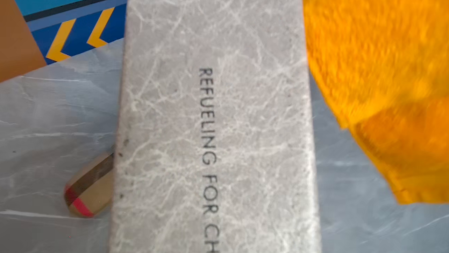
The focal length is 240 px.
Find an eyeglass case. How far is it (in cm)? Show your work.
Pixel: (214, 166)
Edges: (114, 158), (314, 158)
Size in the image = 314 − 114 = 200 px
Physical size ≈ 6.6 cm
Distance from the camera = focal length × physical size / size in the image = 240 × 6.6 / 200 = 7.9 cm
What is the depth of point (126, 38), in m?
0.091
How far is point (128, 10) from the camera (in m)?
0.093
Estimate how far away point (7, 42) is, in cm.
39.9
